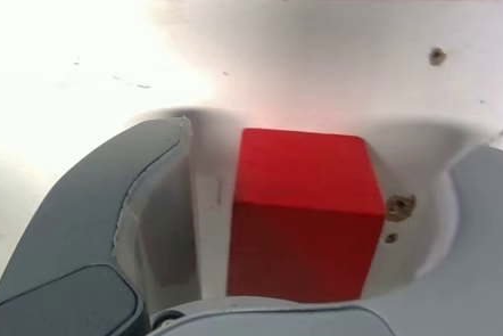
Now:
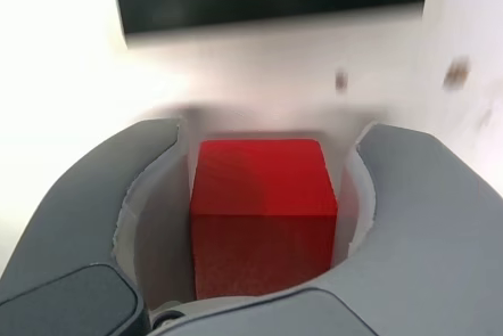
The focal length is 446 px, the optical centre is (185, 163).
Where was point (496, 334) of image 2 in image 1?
on the gripper
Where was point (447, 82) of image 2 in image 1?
out of view
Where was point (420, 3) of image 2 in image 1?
out of view
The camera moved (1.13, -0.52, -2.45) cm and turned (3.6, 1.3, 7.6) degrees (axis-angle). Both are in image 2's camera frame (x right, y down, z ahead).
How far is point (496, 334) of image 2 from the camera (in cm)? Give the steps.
Same point in image 1: it moves with the camera, so can't triangulate
Estimated depth ≈ 5.7 cm
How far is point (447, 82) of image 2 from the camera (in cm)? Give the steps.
Same point in image 1: out of view, so can't triangulate
Estimated depth ≈ 15.1 cm
